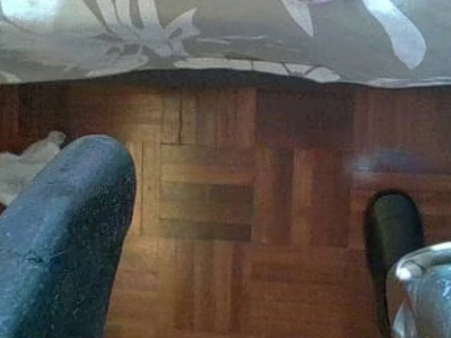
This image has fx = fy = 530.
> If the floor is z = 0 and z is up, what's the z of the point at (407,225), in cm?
About 3.3 centimeters
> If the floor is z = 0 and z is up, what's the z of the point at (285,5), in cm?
About 41.0 centimeters
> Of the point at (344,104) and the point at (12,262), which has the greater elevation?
The point at (12,262)
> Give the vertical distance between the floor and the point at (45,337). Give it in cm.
About 63.0 centimeters
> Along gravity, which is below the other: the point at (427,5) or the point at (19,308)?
The point at (427,5)
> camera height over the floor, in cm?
About 68.7 centimeters
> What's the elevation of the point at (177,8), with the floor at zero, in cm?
About 40.9 centimeters
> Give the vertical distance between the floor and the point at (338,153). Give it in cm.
About 0.0 centimeters
